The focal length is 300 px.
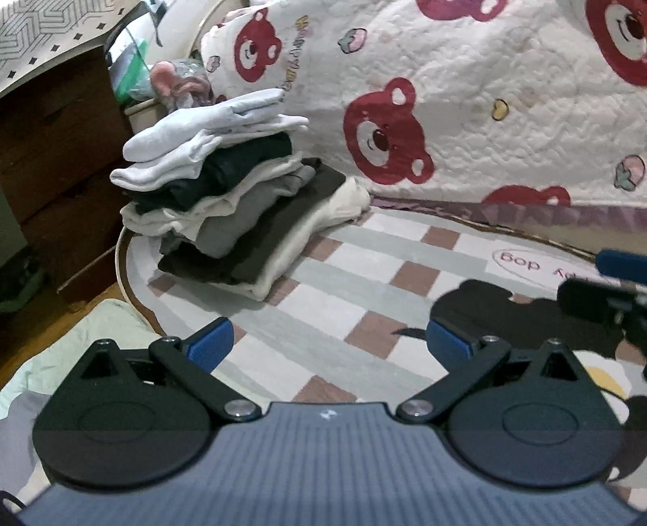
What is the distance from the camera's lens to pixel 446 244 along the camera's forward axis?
55.6 cm

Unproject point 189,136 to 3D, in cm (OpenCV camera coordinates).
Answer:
(-19.6, -15.9, 37.6)

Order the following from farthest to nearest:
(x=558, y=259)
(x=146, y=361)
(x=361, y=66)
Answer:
1. (x=361, y=66)
2. (x=558, y=259)
3. (x=146, y=361)

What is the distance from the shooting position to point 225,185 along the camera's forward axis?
0.39 metres

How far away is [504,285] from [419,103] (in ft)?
1.25

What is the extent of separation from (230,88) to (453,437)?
3.334ft

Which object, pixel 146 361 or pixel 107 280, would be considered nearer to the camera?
pixel 146 361

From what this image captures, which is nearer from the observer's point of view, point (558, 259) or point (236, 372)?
point (236, 372)

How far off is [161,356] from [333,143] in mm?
728

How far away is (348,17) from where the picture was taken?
0.54 m

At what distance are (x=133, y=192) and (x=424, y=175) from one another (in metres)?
0.59

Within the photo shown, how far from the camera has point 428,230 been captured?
602 millimetres

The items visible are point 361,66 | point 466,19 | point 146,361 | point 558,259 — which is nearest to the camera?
point 146,361

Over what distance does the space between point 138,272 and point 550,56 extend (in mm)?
941

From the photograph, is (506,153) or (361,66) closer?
(506,153)

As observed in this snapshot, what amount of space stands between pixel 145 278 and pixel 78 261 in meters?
0.20

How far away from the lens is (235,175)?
0.40 meters

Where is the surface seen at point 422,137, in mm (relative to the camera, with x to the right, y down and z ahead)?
(200, -232, 581)

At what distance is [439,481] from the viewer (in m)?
0.04

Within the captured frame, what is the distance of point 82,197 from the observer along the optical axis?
0.52 metres

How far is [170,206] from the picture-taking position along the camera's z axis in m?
0.39

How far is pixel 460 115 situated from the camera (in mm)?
500

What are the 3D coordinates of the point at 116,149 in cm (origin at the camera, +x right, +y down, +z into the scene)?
(-50.4, -23.5, 56.3)
